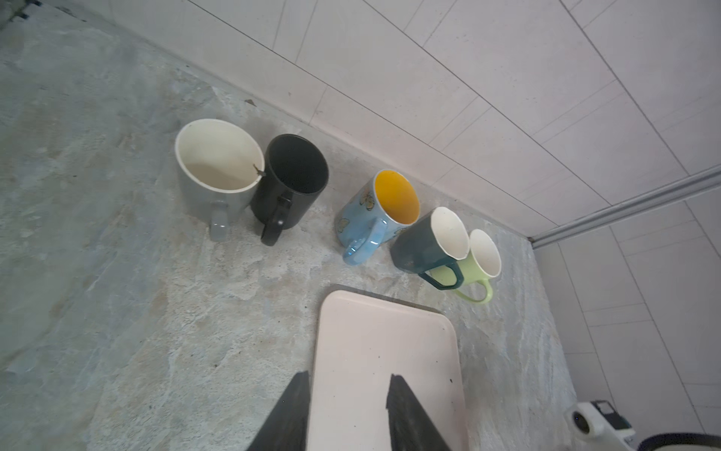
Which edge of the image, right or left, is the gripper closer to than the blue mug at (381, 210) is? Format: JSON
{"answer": "left"}

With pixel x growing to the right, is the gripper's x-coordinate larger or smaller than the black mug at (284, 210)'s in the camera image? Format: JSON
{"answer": "larger"}

